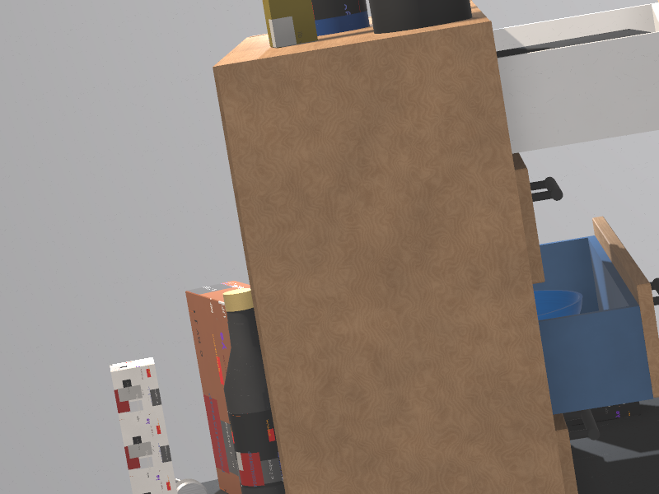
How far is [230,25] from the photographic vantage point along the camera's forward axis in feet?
21.00

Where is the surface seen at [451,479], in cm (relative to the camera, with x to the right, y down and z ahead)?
(10.4, 19.8, 211.4)

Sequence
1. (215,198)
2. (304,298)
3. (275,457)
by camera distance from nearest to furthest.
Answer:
(304,298), (275,457), (215,198)

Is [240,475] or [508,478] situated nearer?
[508,478]

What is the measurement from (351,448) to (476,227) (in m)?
0.22

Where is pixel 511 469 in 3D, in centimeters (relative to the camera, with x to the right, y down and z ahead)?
(15.5, 19.0, 211.2)

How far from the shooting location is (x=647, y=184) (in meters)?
5.89

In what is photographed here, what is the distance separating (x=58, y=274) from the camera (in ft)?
22.46

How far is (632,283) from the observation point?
215.3cm

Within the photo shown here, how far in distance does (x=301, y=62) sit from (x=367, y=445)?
0.33 meters

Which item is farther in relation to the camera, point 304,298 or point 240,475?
point 240,475

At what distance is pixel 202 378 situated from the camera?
2609mm

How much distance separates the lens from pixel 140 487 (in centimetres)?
242.7

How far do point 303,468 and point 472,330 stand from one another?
0.613 feet

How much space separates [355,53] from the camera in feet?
6.78

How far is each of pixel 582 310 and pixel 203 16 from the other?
396.2 cm

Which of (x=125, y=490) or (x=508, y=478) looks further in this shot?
(x=125, y=490)

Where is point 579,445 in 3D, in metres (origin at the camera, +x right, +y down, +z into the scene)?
(0.258, 0.205, 2.555)

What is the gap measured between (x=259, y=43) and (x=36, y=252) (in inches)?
179.08

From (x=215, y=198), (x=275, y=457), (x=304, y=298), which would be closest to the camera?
(x=304, y=298)

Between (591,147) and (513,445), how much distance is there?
388.4 cm

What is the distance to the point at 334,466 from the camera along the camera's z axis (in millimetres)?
2115

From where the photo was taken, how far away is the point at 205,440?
21.980ft
